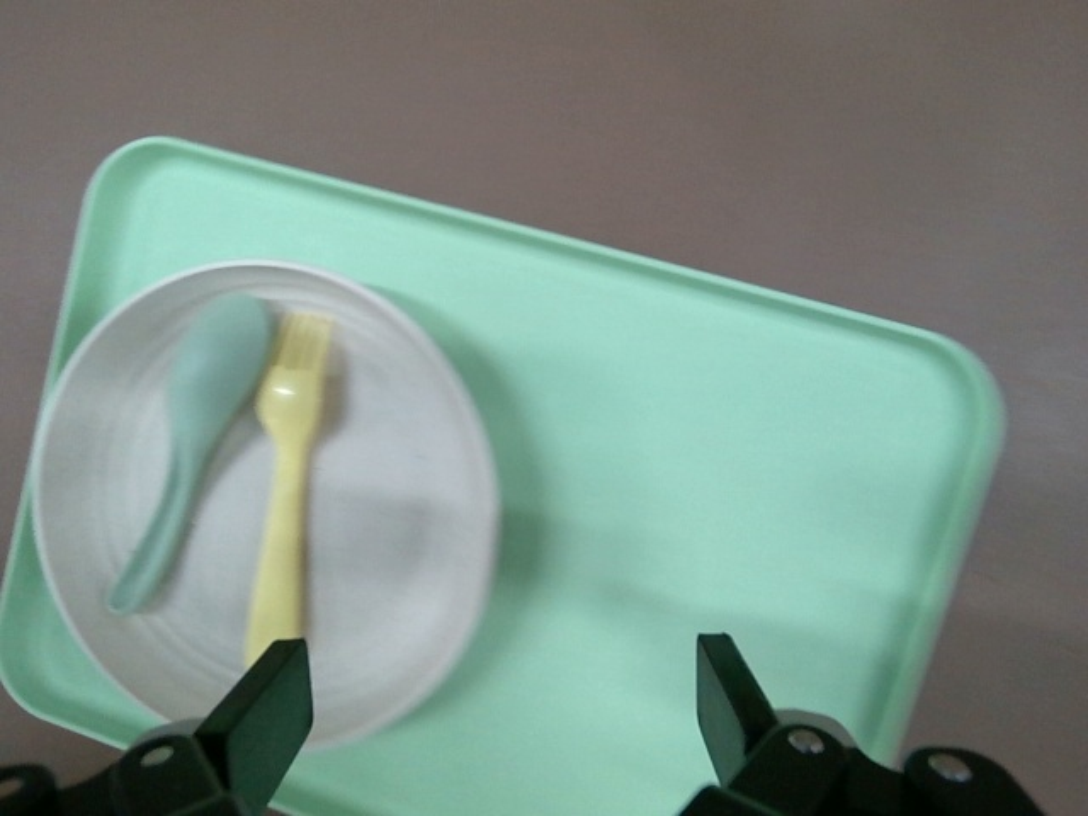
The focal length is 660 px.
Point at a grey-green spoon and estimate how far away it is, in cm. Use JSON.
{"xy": [216, 369], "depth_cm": 25.5}
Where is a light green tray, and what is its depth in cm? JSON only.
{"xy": [750, 463], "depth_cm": 25.4}
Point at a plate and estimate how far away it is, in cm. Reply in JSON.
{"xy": [402, 476], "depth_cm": 27.1}
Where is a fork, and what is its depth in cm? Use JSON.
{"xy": [293, 386], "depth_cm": 26.2}
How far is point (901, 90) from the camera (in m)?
0.246
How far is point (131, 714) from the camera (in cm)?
30.1
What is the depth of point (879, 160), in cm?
24.8
